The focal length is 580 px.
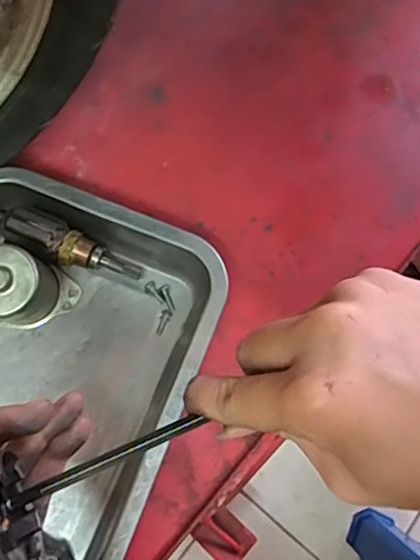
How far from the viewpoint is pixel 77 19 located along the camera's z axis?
0.36 metres

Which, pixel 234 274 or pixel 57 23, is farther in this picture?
pixel 234 274

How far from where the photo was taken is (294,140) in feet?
1.59

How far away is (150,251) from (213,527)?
317 mm

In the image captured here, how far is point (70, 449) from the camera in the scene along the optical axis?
10.82 inches

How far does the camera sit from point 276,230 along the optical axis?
468 millimetres

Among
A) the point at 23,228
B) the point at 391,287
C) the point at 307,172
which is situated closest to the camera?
the point at 391,287

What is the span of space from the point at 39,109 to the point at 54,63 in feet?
0.13

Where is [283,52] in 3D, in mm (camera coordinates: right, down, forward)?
(65, -203, 503)

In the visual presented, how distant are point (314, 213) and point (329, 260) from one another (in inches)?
1.60

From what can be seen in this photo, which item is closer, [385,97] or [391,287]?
[391,287]

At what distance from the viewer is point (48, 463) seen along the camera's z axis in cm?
27.5

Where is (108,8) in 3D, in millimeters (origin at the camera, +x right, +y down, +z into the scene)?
(-66, -177, 365)

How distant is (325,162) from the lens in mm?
480

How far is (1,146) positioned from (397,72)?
0.34m

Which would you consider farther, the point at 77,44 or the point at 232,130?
the point at 232,130

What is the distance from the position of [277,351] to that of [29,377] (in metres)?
0.27

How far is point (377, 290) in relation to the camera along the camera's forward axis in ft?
0.73

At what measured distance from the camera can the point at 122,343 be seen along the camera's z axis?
442 mm

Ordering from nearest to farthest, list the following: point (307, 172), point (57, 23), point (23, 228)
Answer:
point (57, 23), point (23, 228), point (307, 172)

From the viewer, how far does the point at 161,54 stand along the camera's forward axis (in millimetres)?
497

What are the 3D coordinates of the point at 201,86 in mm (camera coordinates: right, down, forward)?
(-8, -168, 490)

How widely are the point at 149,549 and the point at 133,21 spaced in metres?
0.43
